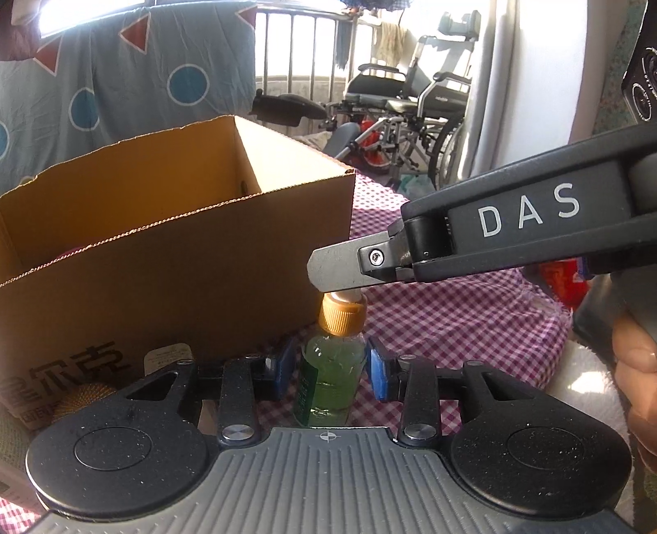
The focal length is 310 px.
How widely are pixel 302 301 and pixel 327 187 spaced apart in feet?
0.251

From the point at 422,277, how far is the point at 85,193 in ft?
1.058

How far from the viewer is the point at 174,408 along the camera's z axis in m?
0.066

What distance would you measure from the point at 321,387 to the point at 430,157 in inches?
49.53

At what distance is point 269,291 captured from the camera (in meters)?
0.173

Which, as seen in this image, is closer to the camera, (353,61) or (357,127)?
(357,127)

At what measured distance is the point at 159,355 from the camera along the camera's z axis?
13.4cm

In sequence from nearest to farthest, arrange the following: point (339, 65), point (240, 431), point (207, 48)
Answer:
point (240, 431), point (207, 48), point (339, 65)

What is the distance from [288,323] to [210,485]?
0.513 ft

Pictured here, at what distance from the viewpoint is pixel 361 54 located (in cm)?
156.4

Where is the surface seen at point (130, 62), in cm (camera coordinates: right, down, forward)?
(-88.5, -92.6, 91.4)

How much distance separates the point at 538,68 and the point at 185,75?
1444 mm

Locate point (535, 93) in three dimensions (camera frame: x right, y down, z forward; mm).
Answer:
(674, -583, 719)

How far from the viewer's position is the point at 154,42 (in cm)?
92.1

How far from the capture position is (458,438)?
2.23 inches

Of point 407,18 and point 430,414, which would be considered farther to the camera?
point 407,18

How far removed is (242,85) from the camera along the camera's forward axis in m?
1.296

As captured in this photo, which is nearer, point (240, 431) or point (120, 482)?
point (120, 482)

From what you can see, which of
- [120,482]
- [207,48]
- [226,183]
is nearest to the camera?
[120,482]

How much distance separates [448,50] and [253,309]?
5.434ft

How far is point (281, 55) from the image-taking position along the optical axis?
1342 mm

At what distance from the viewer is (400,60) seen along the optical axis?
1.634 m

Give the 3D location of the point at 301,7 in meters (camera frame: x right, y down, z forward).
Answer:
(-0.151, -1.406, 1.194)
